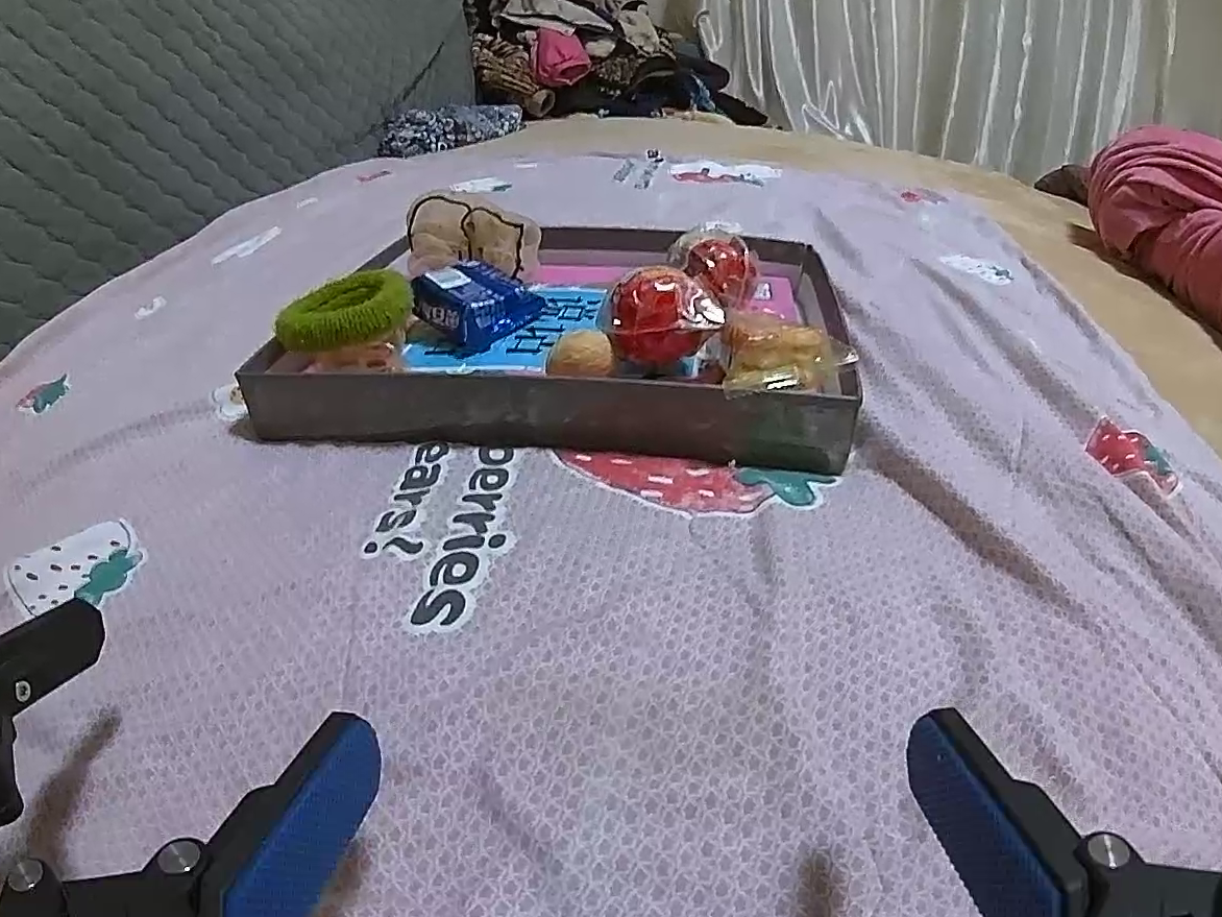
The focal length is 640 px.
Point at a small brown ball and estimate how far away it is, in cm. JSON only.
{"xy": [582, 353], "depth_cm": 28.2}
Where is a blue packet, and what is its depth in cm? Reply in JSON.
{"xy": [474, 303], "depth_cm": 32.9}
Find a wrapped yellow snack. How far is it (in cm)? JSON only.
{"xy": [775, 353], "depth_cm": 26.0}
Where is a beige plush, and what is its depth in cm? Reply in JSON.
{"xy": [472, 226], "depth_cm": 38.7}
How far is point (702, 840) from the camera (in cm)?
13.2
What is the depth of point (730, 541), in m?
0.219
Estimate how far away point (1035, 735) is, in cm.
15.0
